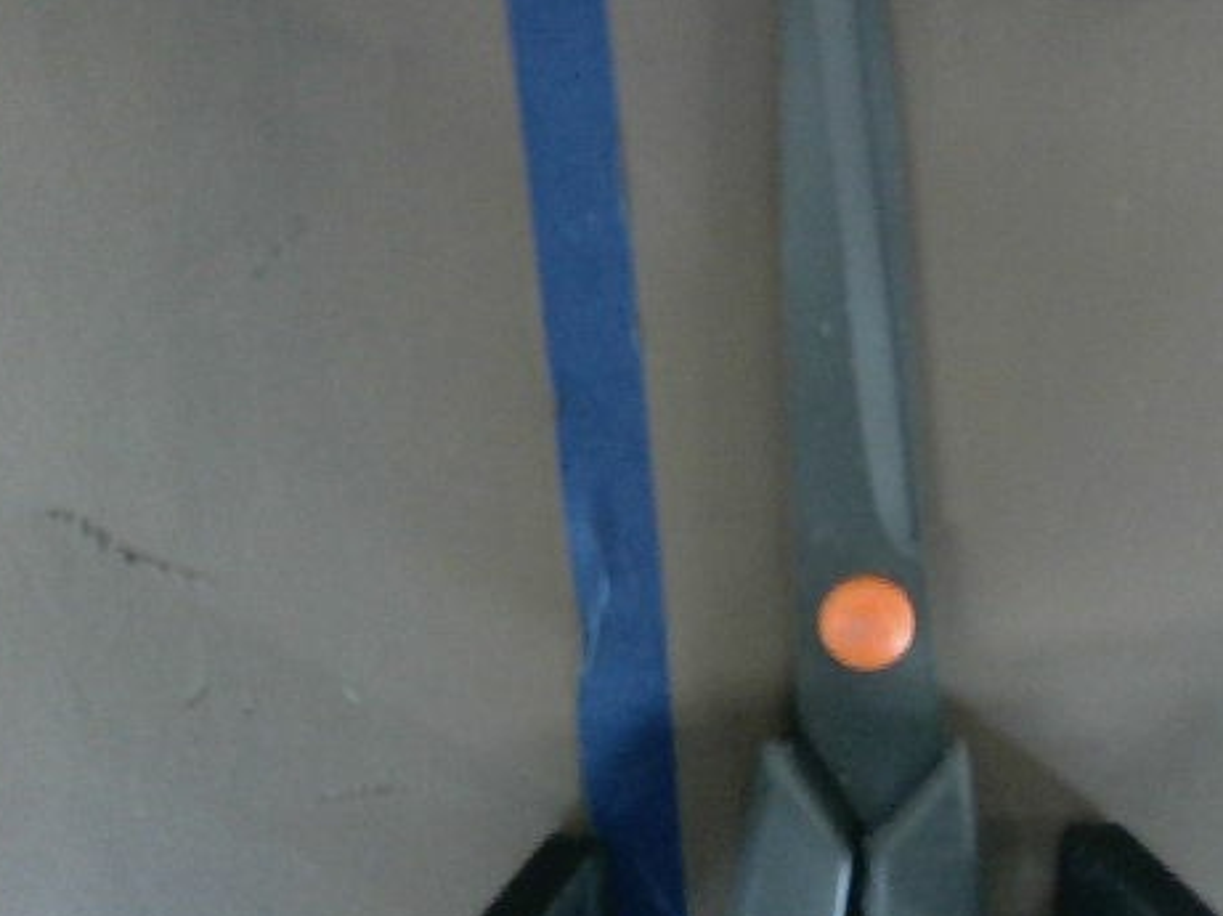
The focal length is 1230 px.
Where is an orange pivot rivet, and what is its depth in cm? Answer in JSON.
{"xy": [868, 609], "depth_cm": 13.0}
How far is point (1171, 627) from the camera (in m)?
0.137
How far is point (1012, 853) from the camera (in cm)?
14.1
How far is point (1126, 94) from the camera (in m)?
0.126
